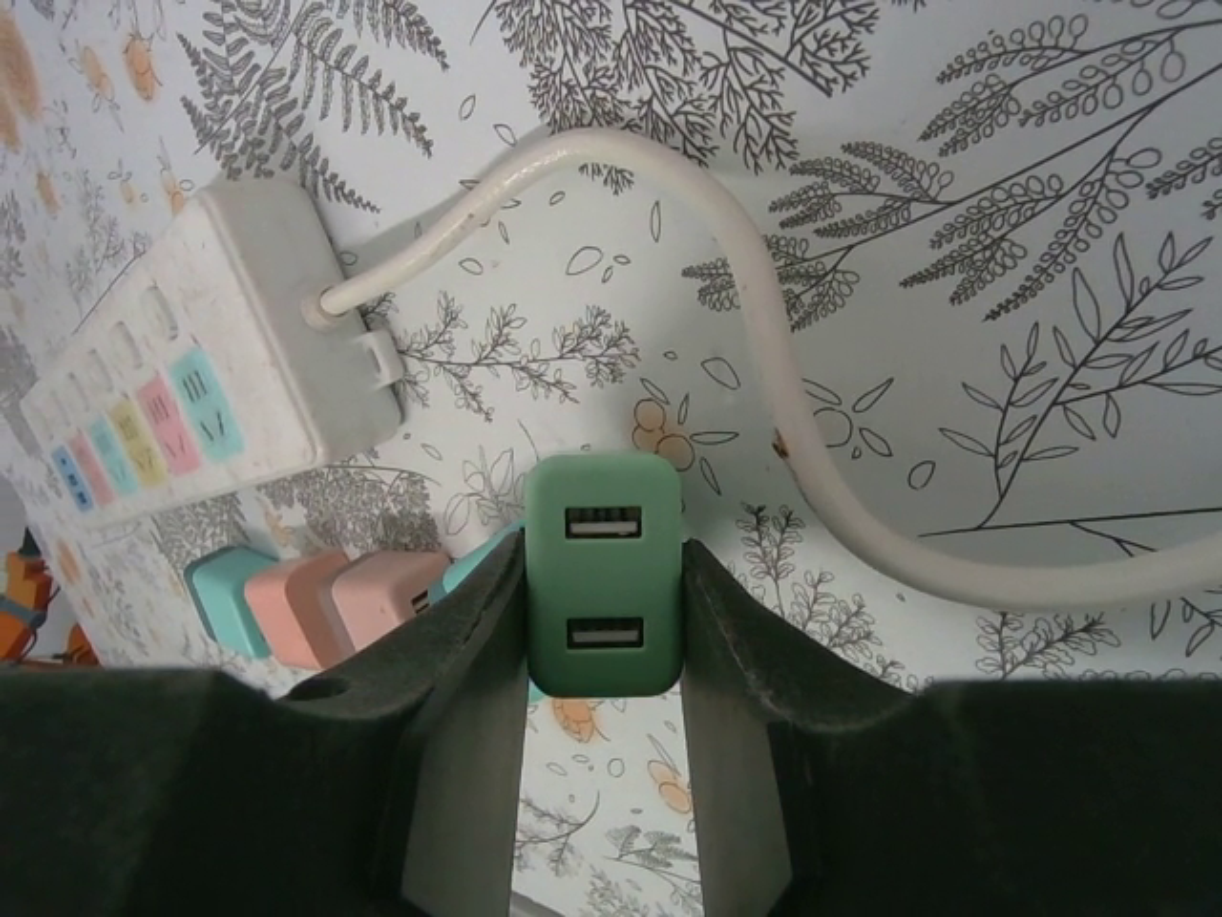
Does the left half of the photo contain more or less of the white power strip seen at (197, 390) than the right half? More
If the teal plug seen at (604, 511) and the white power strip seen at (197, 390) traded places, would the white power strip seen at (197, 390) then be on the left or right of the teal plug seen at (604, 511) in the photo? Right
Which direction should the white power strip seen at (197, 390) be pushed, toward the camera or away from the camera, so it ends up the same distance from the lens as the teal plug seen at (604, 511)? Toward the camera
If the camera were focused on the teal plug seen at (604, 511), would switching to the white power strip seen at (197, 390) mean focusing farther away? Yes
